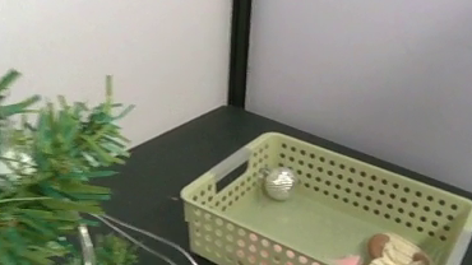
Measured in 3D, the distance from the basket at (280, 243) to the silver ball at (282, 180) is 19.2 centimetres.
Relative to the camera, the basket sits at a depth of 50.9 centimetres.
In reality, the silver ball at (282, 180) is 4.2 centimetres wide.
